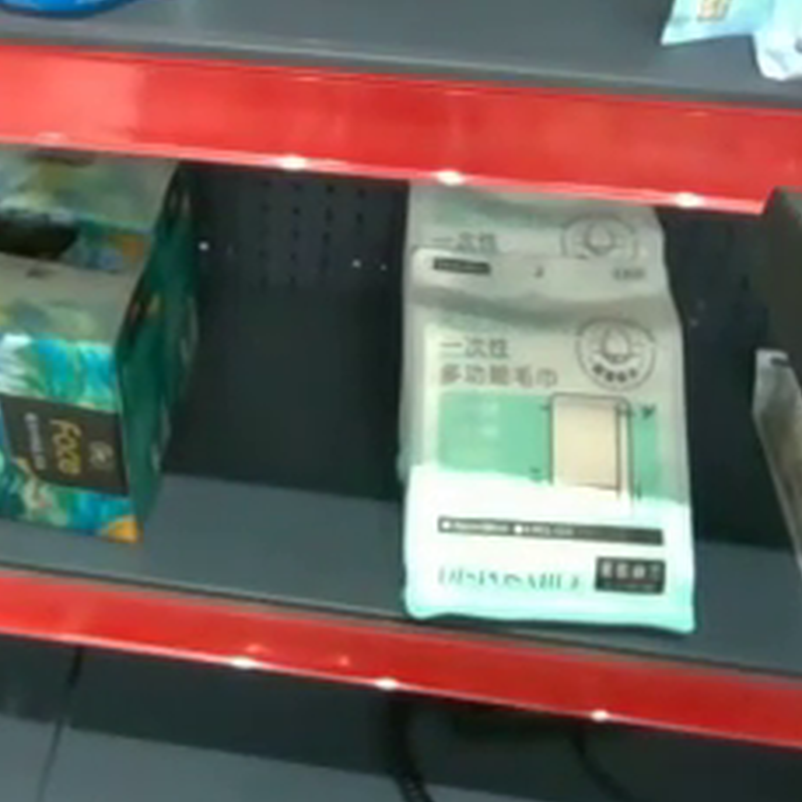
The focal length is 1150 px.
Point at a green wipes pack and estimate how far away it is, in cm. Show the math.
Location: (541, 418)
Opposite edges: (402, 406), (679, 415)
Span in the image = √((679 - 402)² + (415 - 406)²) = 277 px
Real span ≈ 16.6 cm
Distance from the camera = focal length · real span / span in the image = 1150 · 16.6 / 277 = 68.9 cm
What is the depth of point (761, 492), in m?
0.76
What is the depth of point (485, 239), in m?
0.74
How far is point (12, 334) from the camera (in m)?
0.60
